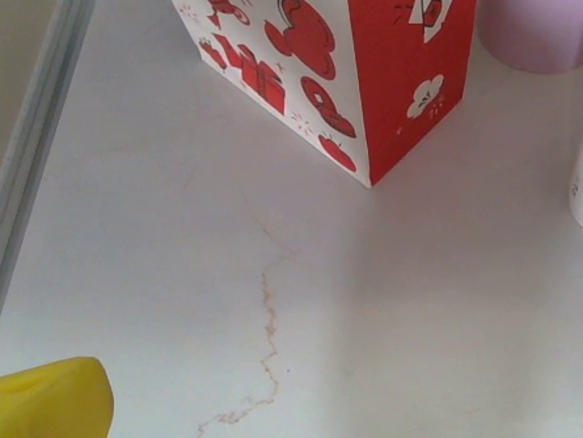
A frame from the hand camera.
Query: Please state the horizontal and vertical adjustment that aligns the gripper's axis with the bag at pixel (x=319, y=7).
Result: 22 mm left, 44 mm up
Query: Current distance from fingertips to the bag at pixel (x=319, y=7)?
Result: about 201 mm
